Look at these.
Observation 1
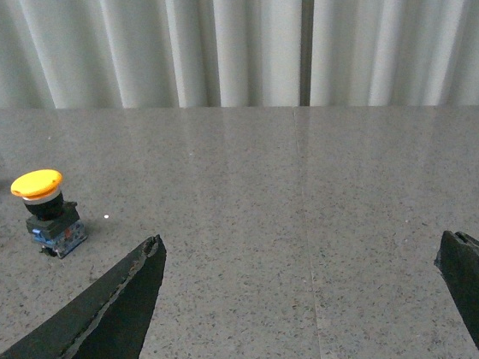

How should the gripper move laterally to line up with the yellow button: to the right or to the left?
left
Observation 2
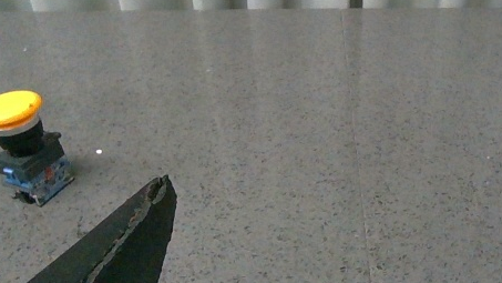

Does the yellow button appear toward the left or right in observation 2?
left
